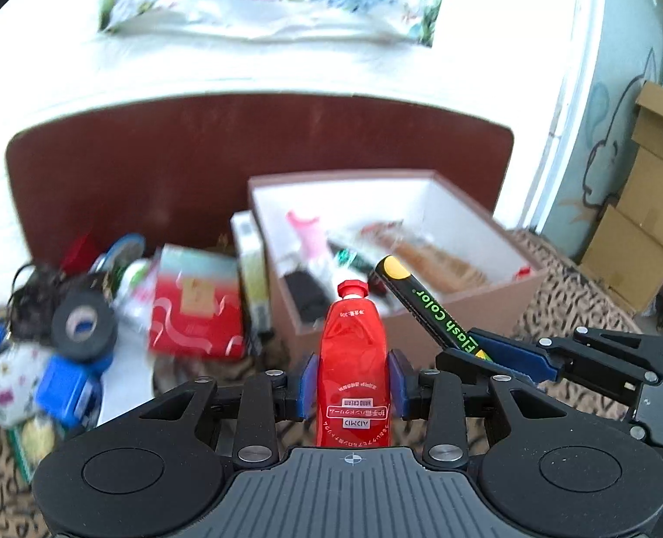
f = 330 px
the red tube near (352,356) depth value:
5.6 inches
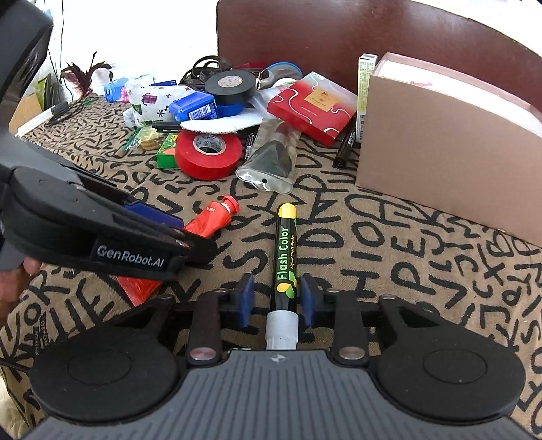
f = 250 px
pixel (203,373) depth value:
1.9 inches
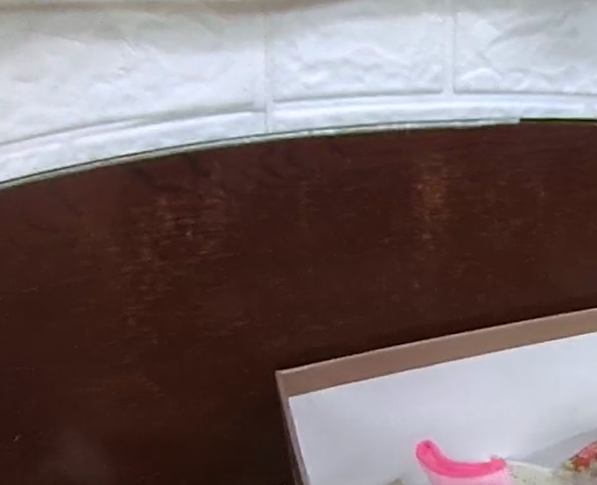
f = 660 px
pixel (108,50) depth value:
12.4 inches
